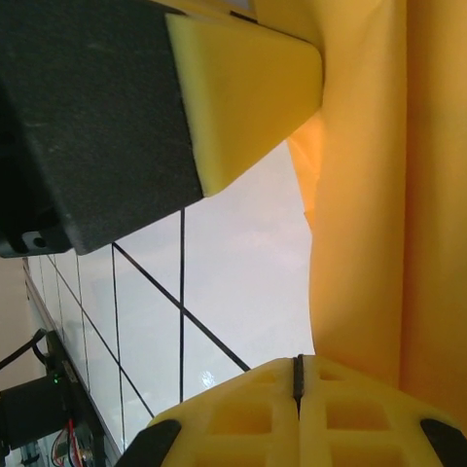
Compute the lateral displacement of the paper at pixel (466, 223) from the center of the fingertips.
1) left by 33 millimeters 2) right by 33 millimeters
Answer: 2
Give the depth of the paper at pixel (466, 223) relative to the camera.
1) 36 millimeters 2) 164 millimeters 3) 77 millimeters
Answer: 3
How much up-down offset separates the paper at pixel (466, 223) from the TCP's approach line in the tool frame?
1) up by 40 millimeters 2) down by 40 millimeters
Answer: 1
